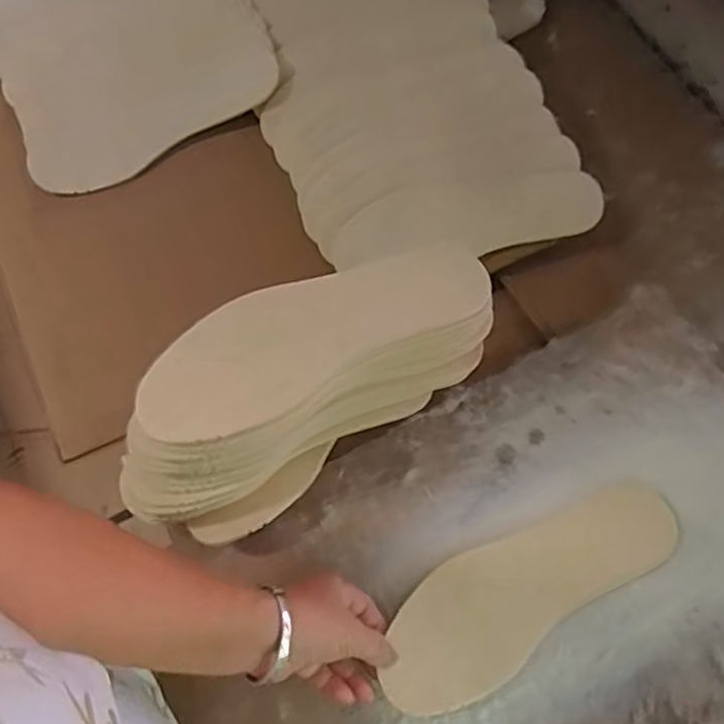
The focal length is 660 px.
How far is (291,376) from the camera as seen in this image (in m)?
0.461

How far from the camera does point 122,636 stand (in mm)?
370

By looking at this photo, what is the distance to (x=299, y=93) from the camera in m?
0.669

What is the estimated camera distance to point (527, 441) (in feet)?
1.904

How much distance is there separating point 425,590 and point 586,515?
14.8cm

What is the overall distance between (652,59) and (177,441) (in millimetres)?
729

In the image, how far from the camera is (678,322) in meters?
0.610

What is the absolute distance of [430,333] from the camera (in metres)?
0.482

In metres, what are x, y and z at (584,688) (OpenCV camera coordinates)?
(0.170, 0.249, 0.508)

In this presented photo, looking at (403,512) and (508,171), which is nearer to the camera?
(403,512)

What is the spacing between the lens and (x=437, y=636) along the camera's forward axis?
512mm

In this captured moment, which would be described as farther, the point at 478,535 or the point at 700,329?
the point at 700,329

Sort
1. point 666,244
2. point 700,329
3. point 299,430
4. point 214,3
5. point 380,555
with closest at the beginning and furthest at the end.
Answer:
1. point 299,430
2. point 380,555
3. point 700,329
4. point 666,244
5. point 214,3

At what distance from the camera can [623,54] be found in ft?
2.653

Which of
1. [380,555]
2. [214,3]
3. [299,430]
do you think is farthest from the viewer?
[214,3]

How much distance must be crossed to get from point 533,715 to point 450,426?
0.232 meters

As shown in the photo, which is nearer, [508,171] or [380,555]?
[380,555]

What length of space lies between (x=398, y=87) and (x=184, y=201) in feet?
0.850

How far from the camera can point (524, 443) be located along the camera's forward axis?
0.580 m

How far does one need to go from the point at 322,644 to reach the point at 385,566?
120mm

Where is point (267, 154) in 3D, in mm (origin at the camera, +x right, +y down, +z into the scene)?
(-97, -213, 675)

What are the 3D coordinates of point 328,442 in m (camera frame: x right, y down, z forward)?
(-0.028, 0.066, 0.548)

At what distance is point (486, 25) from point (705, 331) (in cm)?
38.3
